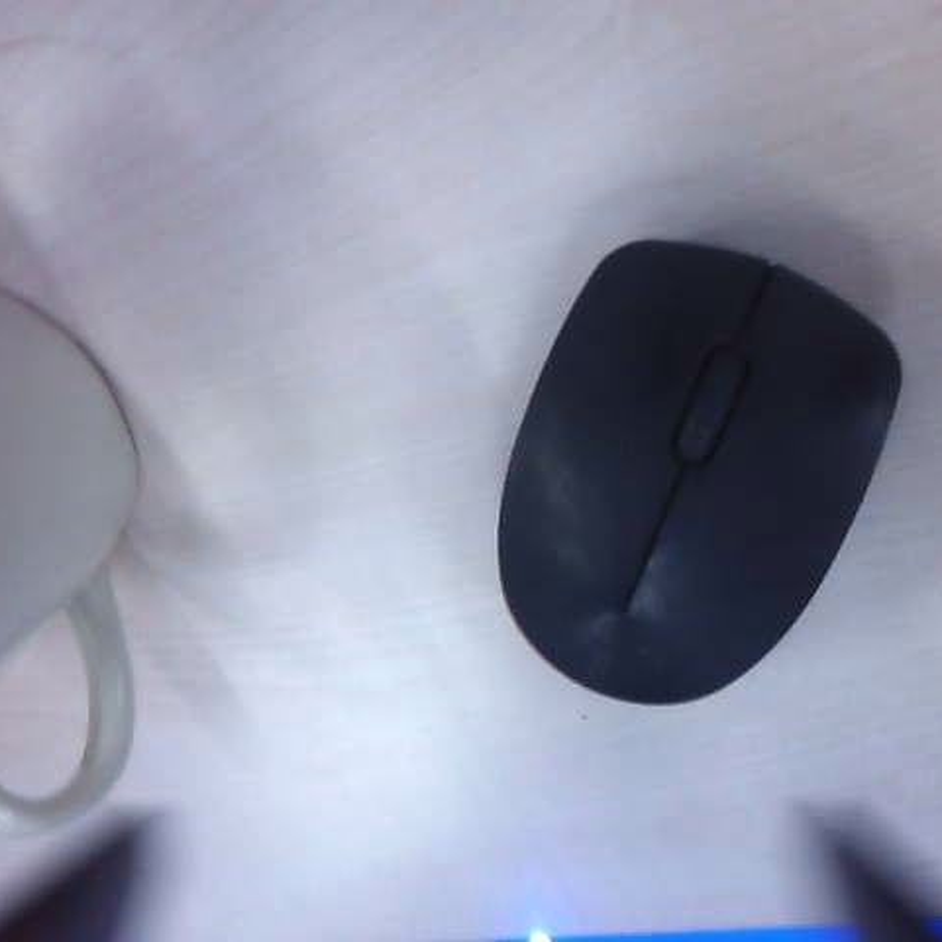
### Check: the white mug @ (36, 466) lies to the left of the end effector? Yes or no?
Yes.

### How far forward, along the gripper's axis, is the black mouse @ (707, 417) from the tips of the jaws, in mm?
I'd say 72 mm.

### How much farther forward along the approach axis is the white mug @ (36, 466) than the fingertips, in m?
Still 0.098 m.

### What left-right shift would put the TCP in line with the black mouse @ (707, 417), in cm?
Around 3.1 cm right.

